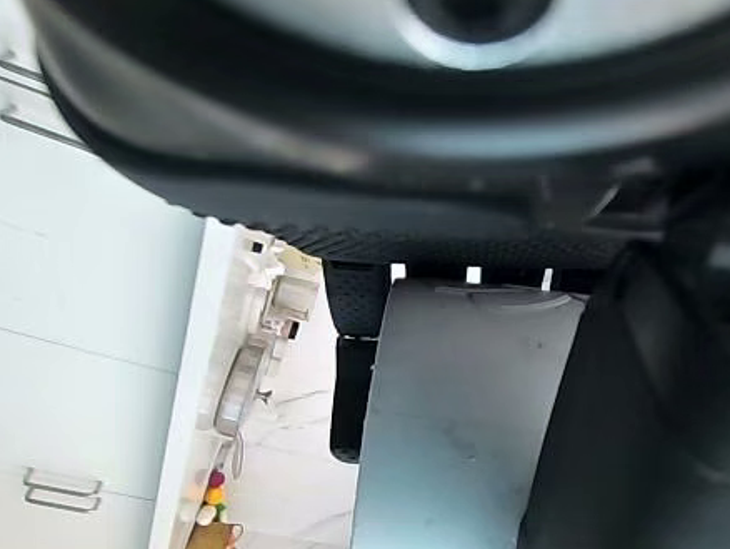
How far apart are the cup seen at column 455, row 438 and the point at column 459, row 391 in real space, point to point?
0.9 cm.
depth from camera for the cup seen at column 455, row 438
9.4 cm.
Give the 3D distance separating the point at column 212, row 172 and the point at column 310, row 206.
1.1 cm.
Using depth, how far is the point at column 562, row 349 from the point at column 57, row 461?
124.3 cm.
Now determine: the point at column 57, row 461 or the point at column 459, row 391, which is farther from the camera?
The point at column 57, row 461.
